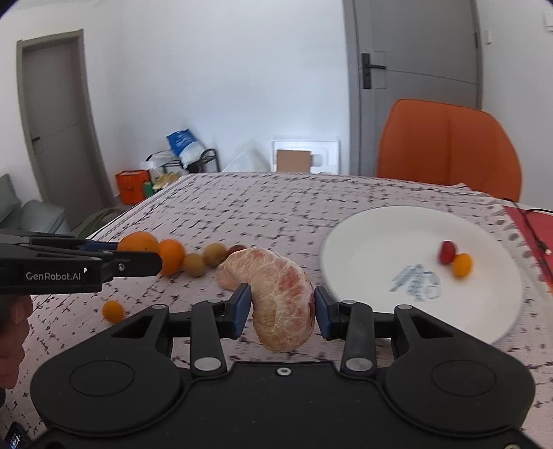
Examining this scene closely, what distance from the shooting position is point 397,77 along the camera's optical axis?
1268 millimetres

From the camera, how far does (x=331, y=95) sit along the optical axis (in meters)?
1.48

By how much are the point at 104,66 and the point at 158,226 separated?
8.752ft

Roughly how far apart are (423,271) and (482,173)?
602 mm

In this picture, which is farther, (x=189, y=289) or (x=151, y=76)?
(x=151, y=76)

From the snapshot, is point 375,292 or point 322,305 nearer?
point 322,305

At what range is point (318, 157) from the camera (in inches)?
66.68

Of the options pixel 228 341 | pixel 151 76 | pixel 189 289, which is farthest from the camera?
pixel 151 76

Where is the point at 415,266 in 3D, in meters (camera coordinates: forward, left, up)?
(0.248, -0.141, -0.041)

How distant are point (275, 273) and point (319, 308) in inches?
1.55

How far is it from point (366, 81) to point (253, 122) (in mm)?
834

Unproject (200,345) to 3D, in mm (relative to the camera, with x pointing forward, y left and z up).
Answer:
(64, 23, -33)

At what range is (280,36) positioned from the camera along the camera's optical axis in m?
1.35

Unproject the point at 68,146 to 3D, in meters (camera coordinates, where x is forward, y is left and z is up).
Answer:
(1.786, 2.123, 0.807)

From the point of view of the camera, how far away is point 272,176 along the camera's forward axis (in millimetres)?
523

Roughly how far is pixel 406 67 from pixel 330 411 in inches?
67.58

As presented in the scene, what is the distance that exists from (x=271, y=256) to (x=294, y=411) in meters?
0.12

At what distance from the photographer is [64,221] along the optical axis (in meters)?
1.17

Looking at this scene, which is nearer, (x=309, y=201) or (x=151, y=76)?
(x=309, y=201)

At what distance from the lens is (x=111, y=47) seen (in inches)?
63.03

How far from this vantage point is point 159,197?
0.49m

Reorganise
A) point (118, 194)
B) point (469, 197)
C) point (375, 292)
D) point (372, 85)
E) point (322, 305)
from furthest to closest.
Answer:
point (118, 194)
point (372, 85)
point (469, 197)
point (375, 292)
point (322, 305)

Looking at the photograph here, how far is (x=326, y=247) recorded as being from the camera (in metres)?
0.24
